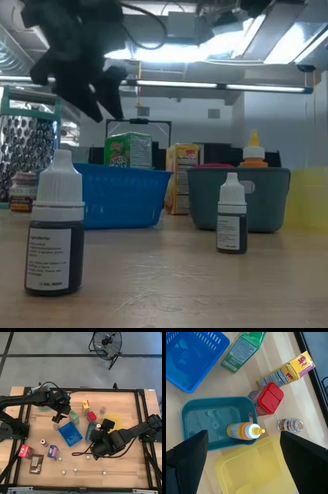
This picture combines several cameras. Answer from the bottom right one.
- tool-frame move to the yellow tray @ 251,466: 3.7 centimeters to the right, 20.0 centimeters down and 19.8 centimeters forward
- depth at the orange-capped bottle @ 244,431: 27.5 centimeters
- approach-axis distance from the jaw tips to the teal tray @ 205,422: 20.5 centimeters
